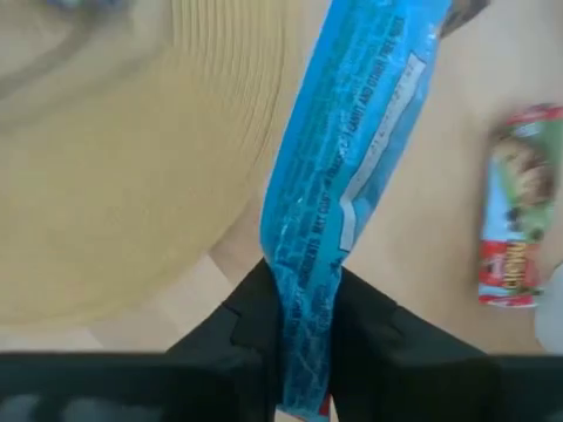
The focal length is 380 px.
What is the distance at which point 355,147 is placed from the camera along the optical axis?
0.252 ft

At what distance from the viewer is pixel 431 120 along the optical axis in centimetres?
24.1

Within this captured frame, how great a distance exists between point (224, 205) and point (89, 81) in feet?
0.34

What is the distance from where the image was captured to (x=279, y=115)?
0.22 meters

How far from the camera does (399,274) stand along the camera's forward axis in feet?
0.85

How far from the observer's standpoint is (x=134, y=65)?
206 millimetres

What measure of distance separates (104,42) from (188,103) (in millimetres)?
55

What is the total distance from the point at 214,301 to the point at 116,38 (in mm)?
166

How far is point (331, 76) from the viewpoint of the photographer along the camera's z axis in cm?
7.6

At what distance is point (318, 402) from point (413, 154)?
0.19 meters

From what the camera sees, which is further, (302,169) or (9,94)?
(9,94)

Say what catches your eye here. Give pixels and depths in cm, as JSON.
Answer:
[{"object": "blue granola bar", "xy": [347, 141], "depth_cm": 7.6}, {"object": "red-and-green bar", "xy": [517, 205], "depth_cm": 23.7}]

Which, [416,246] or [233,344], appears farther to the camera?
[416,246]

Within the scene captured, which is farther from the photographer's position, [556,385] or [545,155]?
[545,155]

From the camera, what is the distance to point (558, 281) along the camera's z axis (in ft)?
0.90

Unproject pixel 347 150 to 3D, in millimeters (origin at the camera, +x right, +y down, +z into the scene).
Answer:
(13, -12, 77)

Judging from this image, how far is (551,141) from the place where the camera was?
232mm

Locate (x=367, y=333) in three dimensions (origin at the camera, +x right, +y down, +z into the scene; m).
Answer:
(0.014, 0.020, 0.064)
